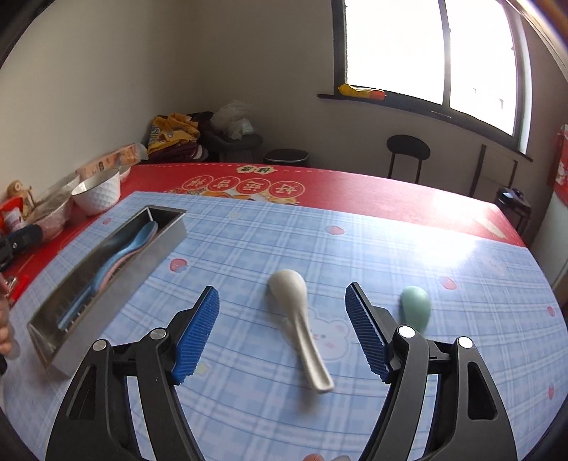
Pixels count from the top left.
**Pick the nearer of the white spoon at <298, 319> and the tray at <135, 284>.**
The white spoon.

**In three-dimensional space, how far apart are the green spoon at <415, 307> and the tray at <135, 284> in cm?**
31.0 cm.

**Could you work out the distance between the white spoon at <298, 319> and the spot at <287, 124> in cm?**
115.4 cm.

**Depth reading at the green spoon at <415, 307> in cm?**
17.9 cm.

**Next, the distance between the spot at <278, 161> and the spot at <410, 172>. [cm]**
72.6 cm.

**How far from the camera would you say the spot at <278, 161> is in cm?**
101.9 cm.

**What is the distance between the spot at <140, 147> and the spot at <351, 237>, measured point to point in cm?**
85.0 cm.

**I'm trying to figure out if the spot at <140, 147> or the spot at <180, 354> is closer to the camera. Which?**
The spot at <180, 354>.

